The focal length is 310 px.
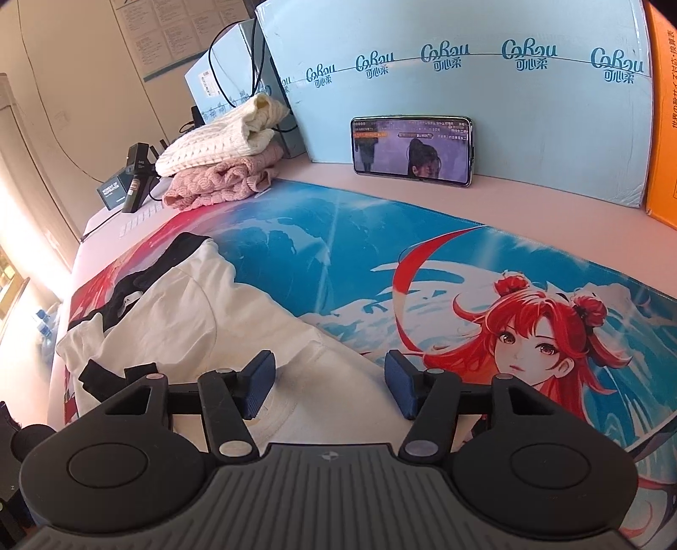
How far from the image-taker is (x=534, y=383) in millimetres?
134

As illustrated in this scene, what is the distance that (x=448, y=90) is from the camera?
0.263 m

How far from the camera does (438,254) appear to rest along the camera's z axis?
0.762 feet

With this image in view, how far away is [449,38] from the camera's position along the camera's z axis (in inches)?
8.64

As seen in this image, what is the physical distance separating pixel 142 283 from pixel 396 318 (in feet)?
0.926

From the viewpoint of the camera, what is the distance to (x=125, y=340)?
0.231 m

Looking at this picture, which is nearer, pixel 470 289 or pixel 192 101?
pixel 470 289

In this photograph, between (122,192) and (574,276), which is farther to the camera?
(122,192)

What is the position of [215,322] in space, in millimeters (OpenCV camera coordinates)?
(-80, 29, 215)

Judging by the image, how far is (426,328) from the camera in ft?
0.606

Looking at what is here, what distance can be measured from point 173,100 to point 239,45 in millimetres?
1845

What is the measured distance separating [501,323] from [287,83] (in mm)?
419

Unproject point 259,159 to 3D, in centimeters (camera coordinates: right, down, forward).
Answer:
(-10.0, -18.0, 43.4)

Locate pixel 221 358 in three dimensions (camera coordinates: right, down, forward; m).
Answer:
(-0.067, 0.049, 0.190)

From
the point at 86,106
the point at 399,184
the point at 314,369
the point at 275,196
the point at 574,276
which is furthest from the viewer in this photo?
the point at 86,106

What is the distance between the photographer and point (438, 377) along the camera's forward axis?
0.089 meters

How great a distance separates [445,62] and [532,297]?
23.8cm

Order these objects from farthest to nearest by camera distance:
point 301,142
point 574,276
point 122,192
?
1. point 122,192
2. point 301,142
3. point 574,276

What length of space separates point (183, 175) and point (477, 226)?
44.7 cm

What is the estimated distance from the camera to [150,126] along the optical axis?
1725mm

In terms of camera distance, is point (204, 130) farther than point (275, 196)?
Yes

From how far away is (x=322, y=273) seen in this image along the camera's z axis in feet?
0.839

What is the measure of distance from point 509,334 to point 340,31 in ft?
1.178
